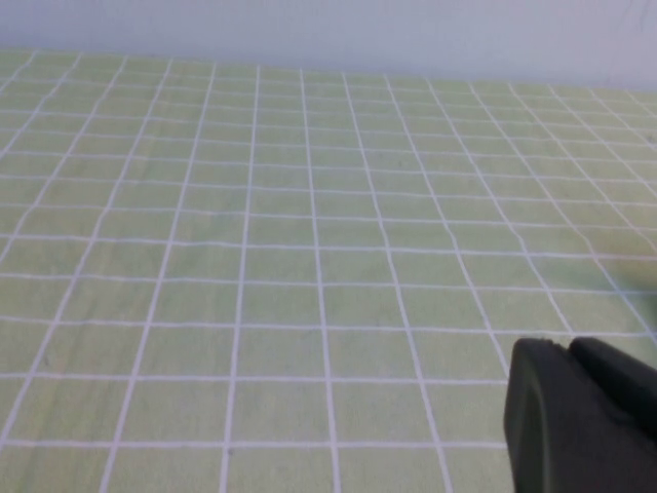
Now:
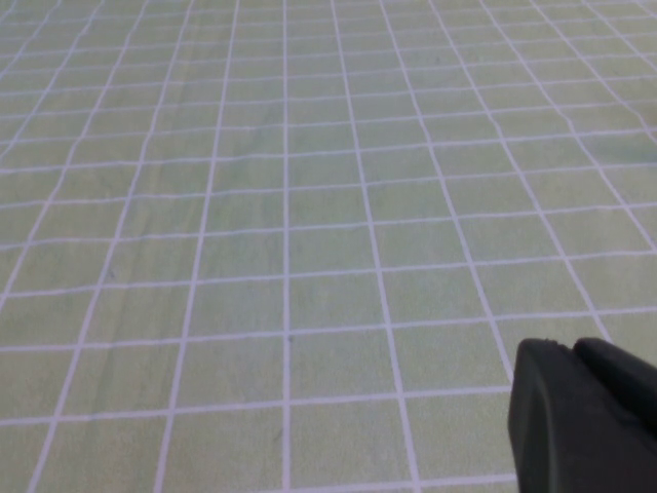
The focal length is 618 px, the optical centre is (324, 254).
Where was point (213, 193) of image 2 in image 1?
[165, 279]
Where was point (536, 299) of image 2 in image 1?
[483, 426]
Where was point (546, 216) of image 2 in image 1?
[496, 336]
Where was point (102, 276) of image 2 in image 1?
[35, 363]
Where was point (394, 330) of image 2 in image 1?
[339, 449]
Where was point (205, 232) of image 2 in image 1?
[152, 322]
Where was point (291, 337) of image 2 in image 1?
[231, 449]
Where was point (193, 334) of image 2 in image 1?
[126, 438]
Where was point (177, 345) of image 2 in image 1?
[107, 450]
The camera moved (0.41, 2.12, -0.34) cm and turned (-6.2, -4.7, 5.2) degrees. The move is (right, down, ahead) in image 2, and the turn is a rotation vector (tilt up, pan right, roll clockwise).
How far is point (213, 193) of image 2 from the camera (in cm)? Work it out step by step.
Same point in image 1: (165, 279)
Lens distortion: small
Without the rotation = (165, 279) rotated by (6.2, 4.7, -5.2) degrees = (218, 224)
Shift in y = 224 - 193 = 31 px
Pixels from centre = 224 - 254 = -30 px
Depth = (focal length * move down - pixels from centre * move ahead) / shift = (618 * 2.12 - (-30) * (-0.34)) / 31 = (1310.16 - 10.2) / 31 = 1299.96 / 31 = 41.9 cm
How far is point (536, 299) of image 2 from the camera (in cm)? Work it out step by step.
Same point in image 1: (483, 426)
Lens distortion: small
Without the rotation = (483, 426) rotated by (6.2, 4.7, -5.2) degrees = (546, 342)
Shift in y = 342 - 299 = 43 px
Pixels from centre = 342 - 254 = 88 px
Depth = (focal length * move down - pixels from centre * move ahead) / shift = (618 * 2.12 - 88 * (-0.34)) / 43 = (1310.16 - (-29.92)) / 43 = 1340.08 / 43 = 31.2 cm
